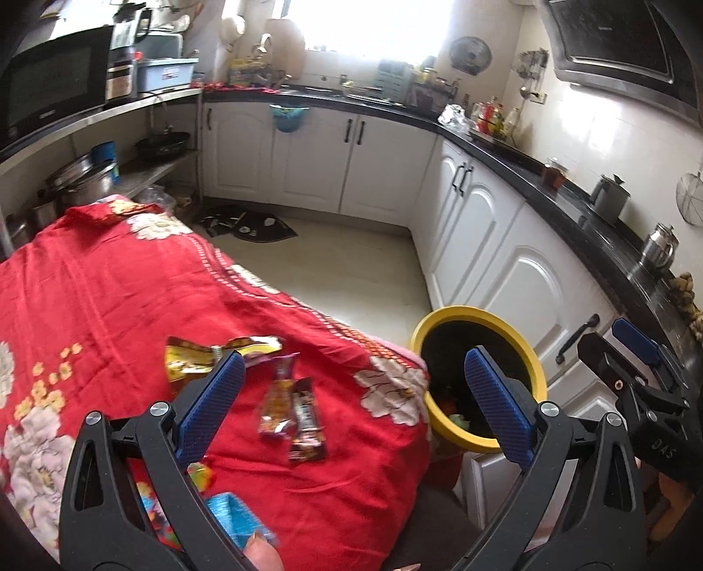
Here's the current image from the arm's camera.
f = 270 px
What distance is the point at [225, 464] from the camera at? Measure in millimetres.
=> Its depth is about 170 mm.
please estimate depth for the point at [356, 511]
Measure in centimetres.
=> About 16 cm from the camera.
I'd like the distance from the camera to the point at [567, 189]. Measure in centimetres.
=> Approximately 81 cm.
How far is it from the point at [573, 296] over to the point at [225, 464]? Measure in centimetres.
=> Approximately 58 cm.
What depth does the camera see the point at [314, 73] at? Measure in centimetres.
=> Approximately 140 cm.
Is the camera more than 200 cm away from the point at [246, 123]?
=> No
